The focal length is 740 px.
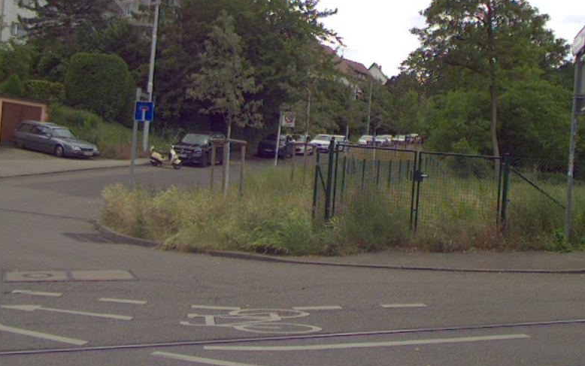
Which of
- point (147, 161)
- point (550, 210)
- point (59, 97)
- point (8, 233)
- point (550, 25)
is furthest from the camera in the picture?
point (550, 25)

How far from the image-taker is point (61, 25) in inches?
2067

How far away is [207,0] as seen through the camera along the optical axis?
4571 cm

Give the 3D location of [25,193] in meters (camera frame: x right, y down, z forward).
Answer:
(-6.92, 0.27, 18.76)

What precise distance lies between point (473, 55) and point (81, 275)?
38822 millimetres

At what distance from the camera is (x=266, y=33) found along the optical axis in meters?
44.9

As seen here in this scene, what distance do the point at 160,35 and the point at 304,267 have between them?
1428 inches

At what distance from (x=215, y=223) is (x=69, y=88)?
31.1 m

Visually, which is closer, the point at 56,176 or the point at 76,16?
the point at 56,176

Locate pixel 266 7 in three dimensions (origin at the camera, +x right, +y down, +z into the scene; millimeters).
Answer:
(-1795, -11131, 48474)

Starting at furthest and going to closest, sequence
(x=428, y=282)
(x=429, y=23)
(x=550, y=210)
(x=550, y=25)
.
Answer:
(x=550, y=25) → (x=429, y=23) → (x=550, y=210) → (x=428, y=282)

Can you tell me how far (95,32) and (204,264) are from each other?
4382 cm

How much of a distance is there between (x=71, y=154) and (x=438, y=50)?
2507cm

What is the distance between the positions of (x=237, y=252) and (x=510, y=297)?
4554 millimetres

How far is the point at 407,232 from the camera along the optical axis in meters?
12.6

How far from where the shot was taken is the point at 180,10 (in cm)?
4607

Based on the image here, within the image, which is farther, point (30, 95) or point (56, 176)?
point (30, 95)

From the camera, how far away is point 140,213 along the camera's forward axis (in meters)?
13.4

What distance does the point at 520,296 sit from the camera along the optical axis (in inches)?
335

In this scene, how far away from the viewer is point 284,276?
9.17m

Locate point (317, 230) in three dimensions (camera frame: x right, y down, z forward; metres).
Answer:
(0.39, 0.74, 12.23)

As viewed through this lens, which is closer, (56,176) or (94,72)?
(56,176)

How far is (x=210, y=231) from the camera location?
12.4 metres
